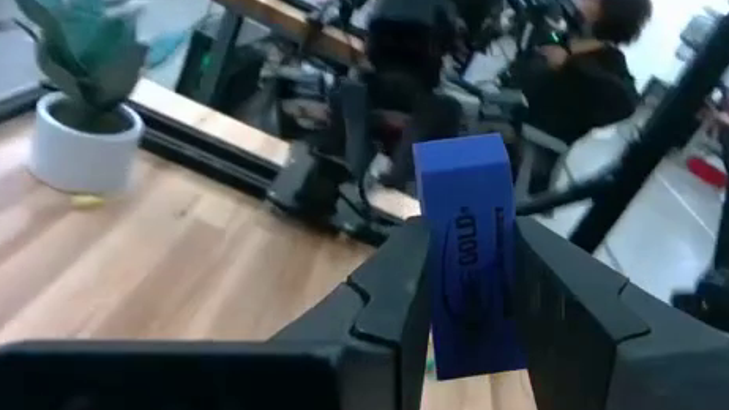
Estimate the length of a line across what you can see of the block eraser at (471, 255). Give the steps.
True size ≈ 4.8 cm
Edge pixels: (459, 138), (484, 373)
Size in pixels = √((484 - 459)² + (373 - 138)²) = 236 px
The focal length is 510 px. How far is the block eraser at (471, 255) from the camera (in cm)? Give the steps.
Distance from the camera = focal length × true size / size in pixels = 510 × 4.8 / 236 = 10.4 cm
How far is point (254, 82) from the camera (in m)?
2.429
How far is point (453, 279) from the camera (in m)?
0.101
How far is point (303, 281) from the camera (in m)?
0.614
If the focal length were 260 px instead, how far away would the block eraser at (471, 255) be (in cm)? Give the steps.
Distance from the camera = focal length × true size / size in pixels = 260 × 4.8 / 236 = 5.3 cm
